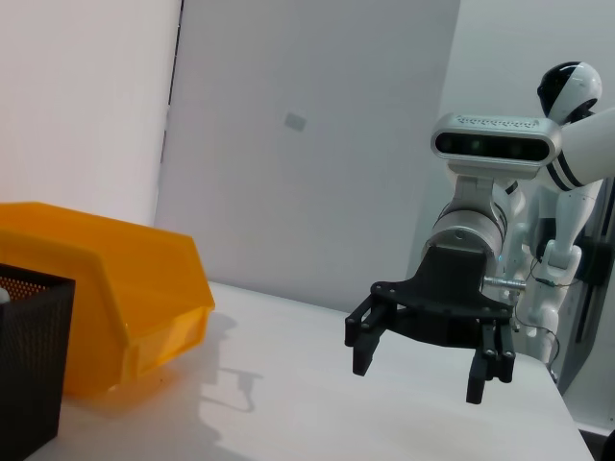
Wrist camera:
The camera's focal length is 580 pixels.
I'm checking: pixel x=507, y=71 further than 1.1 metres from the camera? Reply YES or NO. YES
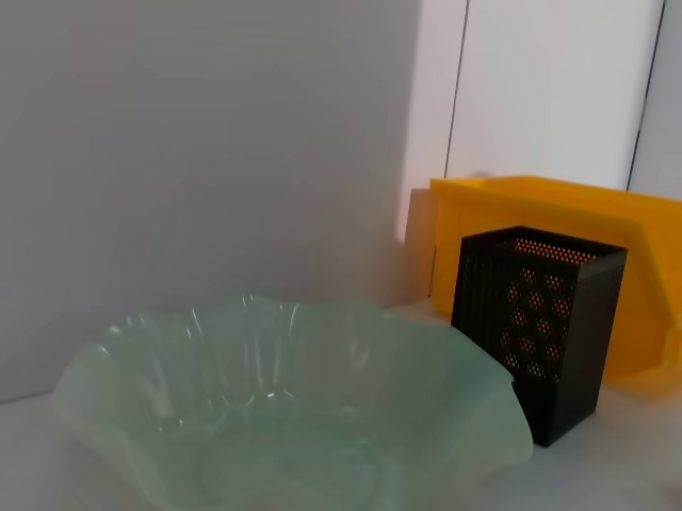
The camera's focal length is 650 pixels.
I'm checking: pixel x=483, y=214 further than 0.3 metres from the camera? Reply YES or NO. YES
